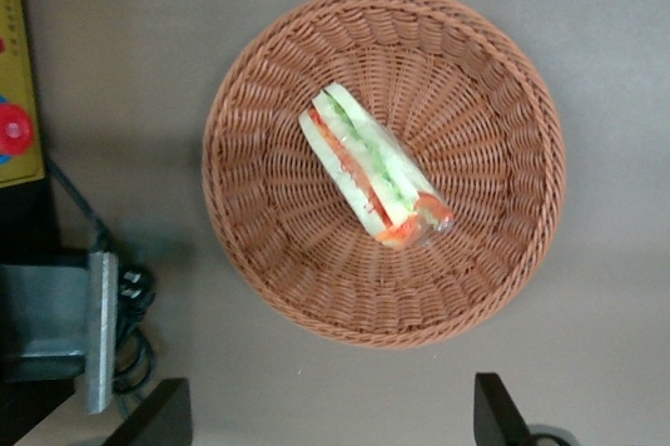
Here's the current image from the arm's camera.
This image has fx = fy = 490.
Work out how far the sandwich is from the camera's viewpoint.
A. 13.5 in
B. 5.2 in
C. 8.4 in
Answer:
A
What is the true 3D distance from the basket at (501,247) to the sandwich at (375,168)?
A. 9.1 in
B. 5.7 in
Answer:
B
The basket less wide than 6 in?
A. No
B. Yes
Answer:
A
